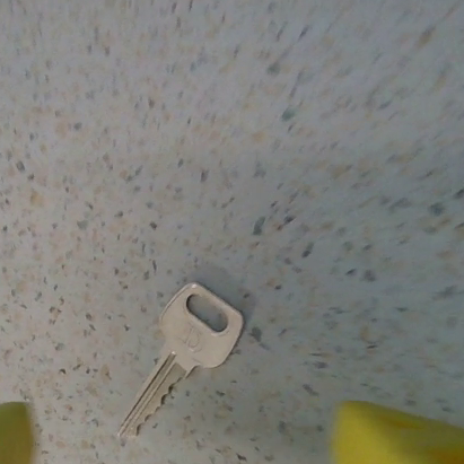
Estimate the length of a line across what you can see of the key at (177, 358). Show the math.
Physical size ≈ 5.1 cm
Edges: (127, 435), (218, 298)
Size in the image = √((218 − 127)² + (435 − 298)²) = 164 px
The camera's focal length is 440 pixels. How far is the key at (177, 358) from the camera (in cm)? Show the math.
Depth = focal length × physical size / size in the image = 440 × 5.1 / 164 = 13.7 cm
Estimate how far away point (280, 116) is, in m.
0.138
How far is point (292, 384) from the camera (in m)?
0.122
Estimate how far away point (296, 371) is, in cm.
12.2
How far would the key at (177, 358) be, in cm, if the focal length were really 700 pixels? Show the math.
Depth = focal length × physical size / size in the image = 700 × 5.1 / 164 = 21.8 cm
